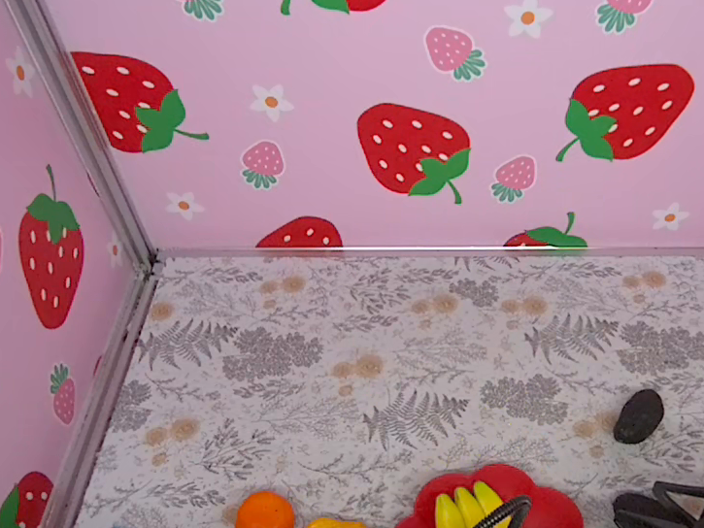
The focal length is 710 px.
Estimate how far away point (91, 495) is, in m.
0.961
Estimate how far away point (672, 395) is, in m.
1.059
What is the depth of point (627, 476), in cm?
97.4
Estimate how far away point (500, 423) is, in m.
1.028
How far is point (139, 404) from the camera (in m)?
1.047
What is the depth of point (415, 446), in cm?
100.2
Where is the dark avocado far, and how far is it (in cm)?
(640, 414), 99.5 cm
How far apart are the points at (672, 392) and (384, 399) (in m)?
0.432
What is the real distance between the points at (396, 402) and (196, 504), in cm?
30.7
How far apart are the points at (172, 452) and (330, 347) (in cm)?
27.6
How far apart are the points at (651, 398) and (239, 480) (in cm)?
58.7
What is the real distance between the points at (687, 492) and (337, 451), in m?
0.470
